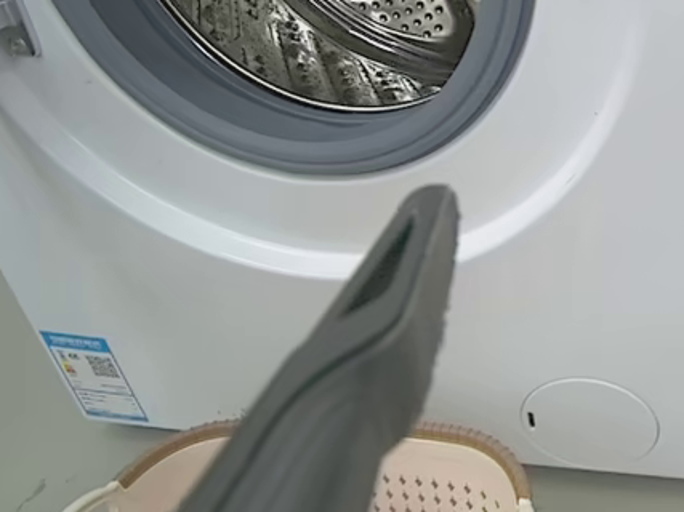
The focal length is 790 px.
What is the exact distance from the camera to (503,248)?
55.9cm

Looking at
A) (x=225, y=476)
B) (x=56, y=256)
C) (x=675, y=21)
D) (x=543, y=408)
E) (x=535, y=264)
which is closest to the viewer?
(x=225, y=476)

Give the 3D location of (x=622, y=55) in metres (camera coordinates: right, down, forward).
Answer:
(0.161, -0.120, 0.449)

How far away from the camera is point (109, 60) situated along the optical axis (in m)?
0.62

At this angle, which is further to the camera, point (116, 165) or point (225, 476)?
point (116, 165)

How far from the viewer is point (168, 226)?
26.67 inches

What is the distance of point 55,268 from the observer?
2.472 ft

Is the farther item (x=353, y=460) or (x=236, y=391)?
(x=236, y=391)

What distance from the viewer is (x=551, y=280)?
56.1 cm

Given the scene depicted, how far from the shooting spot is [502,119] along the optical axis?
517mm

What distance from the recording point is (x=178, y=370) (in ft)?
2.57

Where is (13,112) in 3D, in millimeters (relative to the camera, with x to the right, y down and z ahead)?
(-231, -107, 668)

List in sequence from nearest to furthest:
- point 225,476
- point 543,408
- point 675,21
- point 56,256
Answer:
point 225,476 → point 675,21 → point 543,408 → point 56,256

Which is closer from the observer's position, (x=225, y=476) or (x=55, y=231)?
(x=225, y=476)

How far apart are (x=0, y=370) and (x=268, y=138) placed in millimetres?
570

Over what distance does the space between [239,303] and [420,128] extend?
0.763ft

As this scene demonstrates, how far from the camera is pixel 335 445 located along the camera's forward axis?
8.6cm

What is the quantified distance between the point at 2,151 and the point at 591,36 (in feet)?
1.50

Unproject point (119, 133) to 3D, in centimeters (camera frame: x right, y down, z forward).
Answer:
(-15.8, -9.3, 65.8)

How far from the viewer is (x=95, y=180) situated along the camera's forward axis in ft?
2.23

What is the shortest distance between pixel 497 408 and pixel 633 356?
13.4 centimetres

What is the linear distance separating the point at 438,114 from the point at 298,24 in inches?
12.83

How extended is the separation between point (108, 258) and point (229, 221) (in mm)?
112
